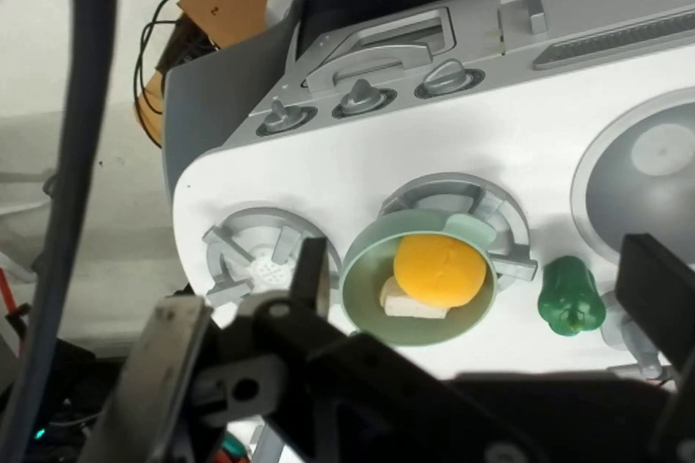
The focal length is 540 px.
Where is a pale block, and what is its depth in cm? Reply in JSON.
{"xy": [413, 304], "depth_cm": 41.5}
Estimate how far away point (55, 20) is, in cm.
133.7
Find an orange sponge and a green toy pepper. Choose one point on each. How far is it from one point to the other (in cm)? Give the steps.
Orange sponge: pixel (439, 269), depth ≈ 37.8 cm
Green toy pepper: pixel (570, 295), depth ≈ 41.0 cm
Offset in the image plane ≈ 10.7 cm
Depth offset = 41.0 - 37.8 = 3.2 cm
Straight-line distance = √(offset in the image plane² + depth offset²) = √(10.7² + 3.2²) = 11.2 cm
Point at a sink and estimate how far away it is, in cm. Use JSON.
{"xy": [694, 178], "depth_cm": 41.1}
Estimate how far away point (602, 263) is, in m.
0.44
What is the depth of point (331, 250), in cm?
47.7
